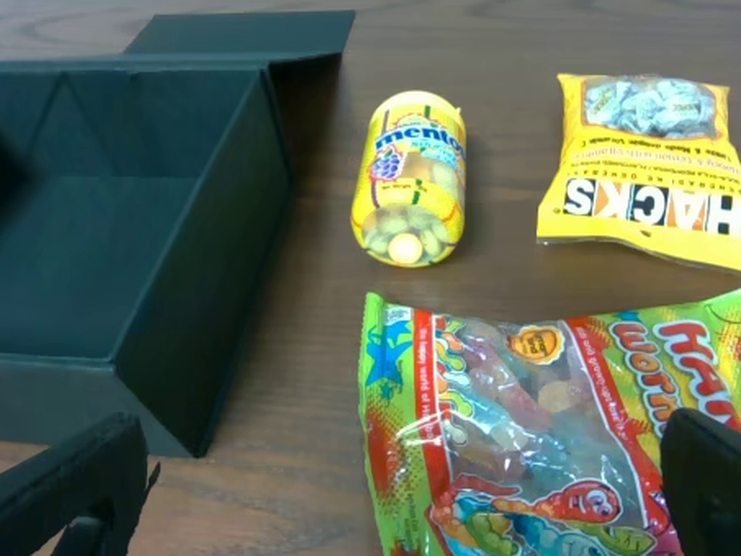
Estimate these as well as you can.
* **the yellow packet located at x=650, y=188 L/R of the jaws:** Right.
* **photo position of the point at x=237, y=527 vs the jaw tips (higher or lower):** Lower.
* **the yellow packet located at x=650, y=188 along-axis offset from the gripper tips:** 21 cm.
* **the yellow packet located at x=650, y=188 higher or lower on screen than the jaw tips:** Higher.
